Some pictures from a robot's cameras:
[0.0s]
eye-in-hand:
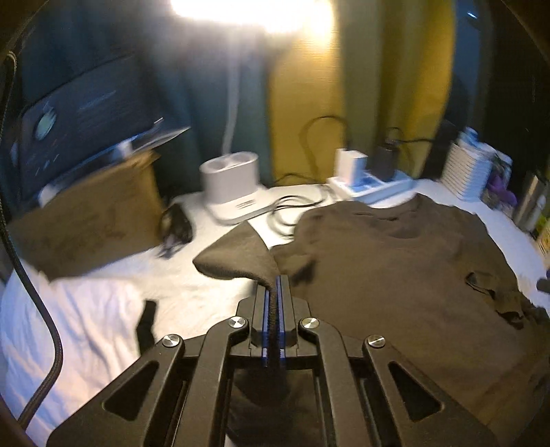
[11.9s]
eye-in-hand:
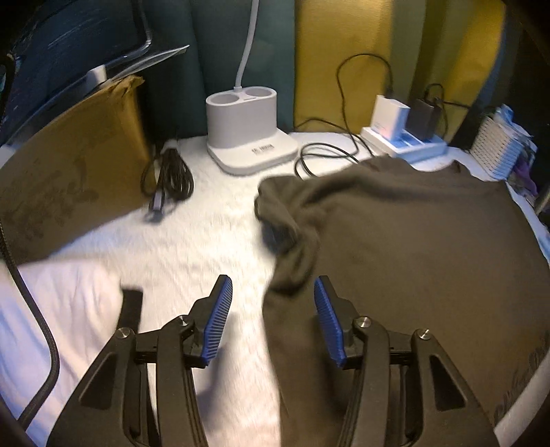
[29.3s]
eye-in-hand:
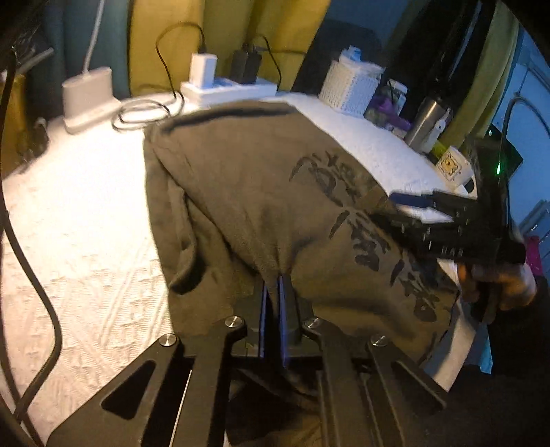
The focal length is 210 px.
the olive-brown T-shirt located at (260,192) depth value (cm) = 17
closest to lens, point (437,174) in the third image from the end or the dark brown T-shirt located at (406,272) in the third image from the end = dark brown T-shirt located at (406,272) in the third image from the end
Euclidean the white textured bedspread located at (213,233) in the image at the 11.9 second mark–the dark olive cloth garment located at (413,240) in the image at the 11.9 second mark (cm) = 18
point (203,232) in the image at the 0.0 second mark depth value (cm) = 30
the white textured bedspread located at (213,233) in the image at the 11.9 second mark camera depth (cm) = 18
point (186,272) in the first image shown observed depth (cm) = 24
